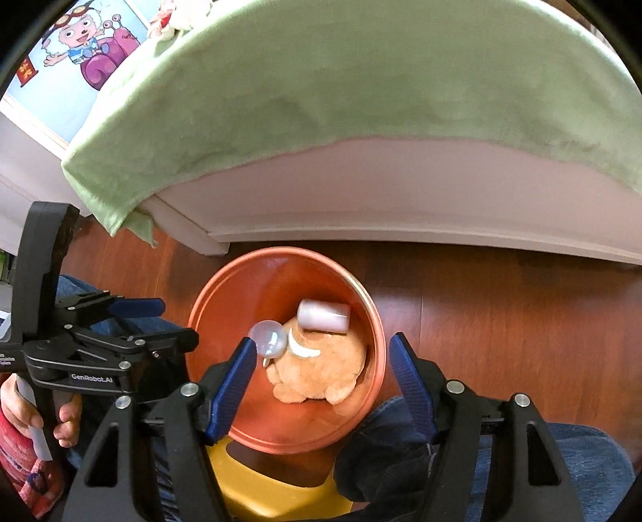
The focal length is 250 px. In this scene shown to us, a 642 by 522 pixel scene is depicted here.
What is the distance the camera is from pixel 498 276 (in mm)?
453

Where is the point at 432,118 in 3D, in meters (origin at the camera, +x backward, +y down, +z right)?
(-0.168, -0.142, 0.096)

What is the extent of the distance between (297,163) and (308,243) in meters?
0.300

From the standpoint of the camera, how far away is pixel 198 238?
0.519 metres

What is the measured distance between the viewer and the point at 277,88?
0.157 m

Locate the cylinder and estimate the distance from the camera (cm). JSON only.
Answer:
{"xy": [323, 315], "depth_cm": 37.9}

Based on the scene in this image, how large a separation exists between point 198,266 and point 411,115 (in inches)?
25.33

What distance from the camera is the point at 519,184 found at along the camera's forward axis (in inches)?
8.98

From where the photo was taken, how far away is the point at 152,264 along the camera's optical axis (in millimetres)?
689

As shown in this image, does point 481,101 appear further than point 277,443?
No

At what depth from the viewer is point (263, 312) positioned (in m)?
0.409

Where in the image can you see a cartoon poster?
(88, 44)

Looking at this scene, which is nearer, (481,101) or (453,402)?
(453,402)

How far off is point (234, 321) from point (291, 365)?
12.1 cm

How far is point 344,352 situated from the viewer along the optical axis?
375 millimetres

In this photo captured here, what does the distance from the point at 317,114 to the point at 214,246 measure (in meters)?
0.467

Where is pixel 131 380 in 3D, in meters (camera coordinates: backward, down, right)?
(-0.087, 0.050, -0.095)

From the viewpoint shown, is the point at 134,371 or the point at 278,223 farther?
the point at 278,223

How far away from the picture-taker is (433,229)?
0.410 metres
